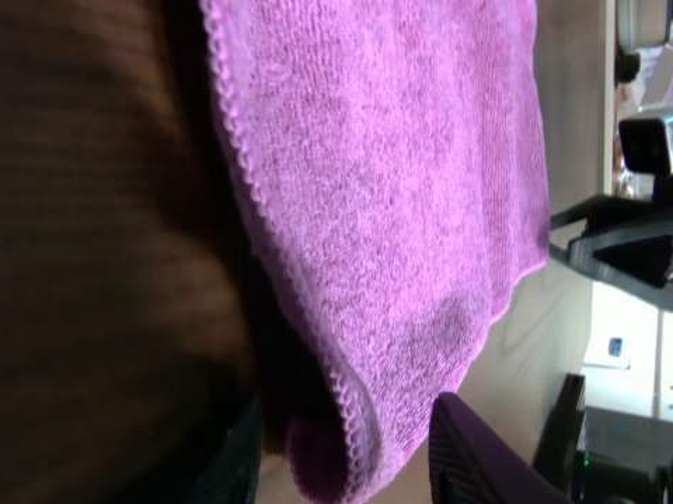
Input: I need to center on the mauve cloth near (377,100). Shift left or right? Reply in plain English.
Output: Horizontally, the mauve cloth near (377,100) is offset from the gripper to the right.
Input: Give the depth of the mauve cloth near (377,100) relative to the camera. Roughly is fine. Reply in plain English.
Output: Measured from the camera, the mauve cloth near (377,100) is 0.14 metres away.
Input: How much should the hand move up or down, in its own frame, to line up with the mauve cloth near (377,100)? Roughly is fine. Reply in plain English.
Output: The vertical component of the mauve cloth near (377,100)'s offset from the gripper axis, in the wrist image, is 0.05 metres up.
